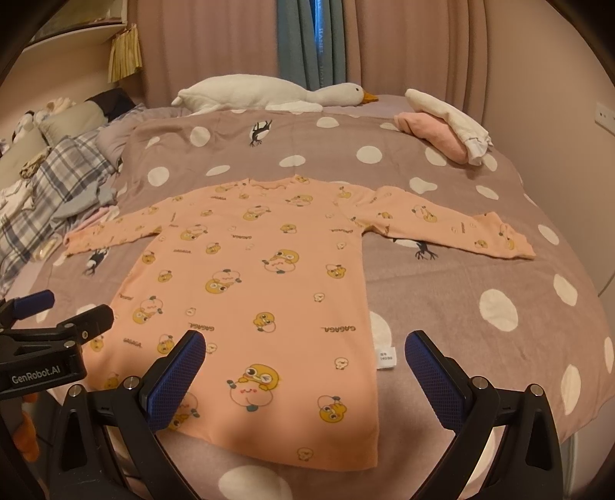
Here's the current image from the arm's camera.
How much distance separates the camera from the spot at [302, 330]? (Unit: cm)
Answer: 23.9 cm or so.
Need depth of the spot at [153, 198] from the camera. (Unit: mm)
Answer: 508 mm, roughly.
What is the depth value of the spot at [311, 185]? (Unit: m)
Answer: 0.456 m.
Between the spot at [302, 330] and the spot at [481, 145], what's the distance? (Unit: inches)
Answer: I get 24.9 in.
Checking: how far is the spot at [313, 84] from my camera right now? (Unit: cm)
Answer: 107.6 cm or so.
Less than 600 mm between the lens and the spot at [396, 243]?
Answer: yep
